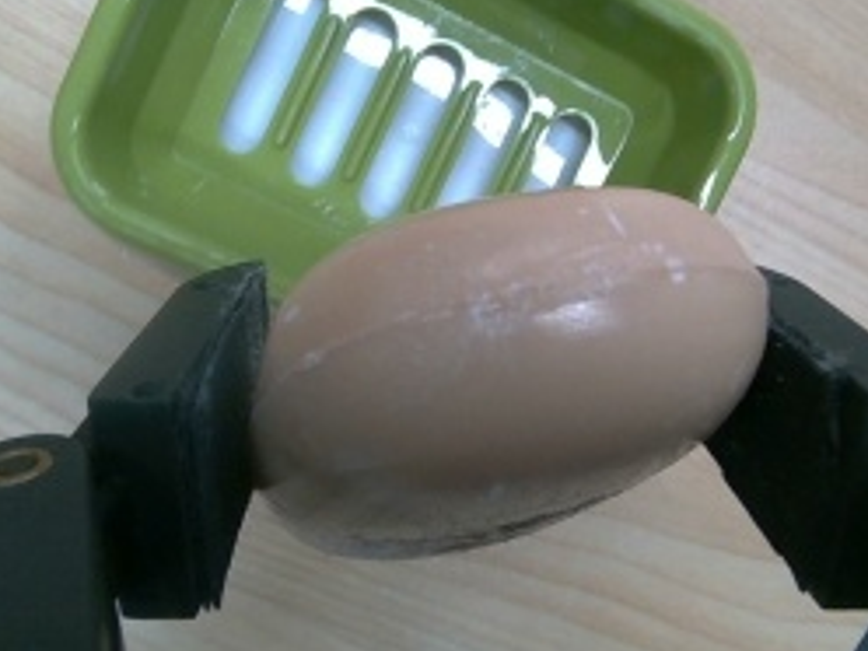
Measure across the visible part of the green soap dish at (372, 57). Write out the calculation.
Actual size ≈ 13.5 cm
Opposite edges: (64, 84), (750, 84)
Apparent size = 750 − 64 = 686 px
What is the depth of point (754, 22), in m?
0.20
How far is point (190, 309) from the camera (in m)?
0.09
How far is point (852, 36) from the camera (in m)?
0.20
